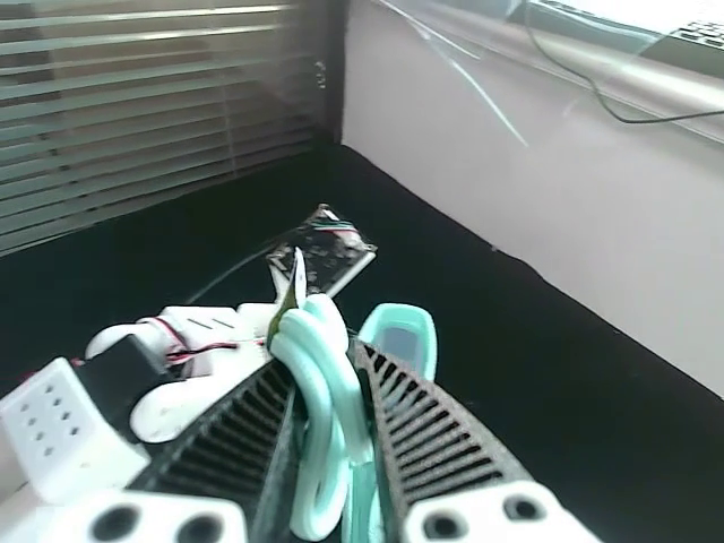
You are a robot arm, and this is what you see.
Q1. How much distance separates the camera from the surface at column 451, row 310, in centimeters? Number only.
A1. 61.0

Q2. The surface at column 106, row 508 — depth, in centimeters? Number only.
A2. 7.4

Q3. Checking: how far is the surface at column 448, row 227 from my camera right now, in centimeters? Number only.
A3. 74.0

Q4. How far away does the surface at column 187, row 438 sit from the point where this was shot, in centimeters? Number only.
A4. 9.2

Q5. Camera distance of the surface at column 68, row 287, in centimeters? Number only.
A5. 59.3

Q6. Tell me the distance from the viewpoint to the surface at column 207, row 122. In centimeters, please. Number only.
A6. 68.8

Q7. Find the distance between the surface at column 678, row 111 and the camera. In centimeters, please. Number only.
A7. 42.4

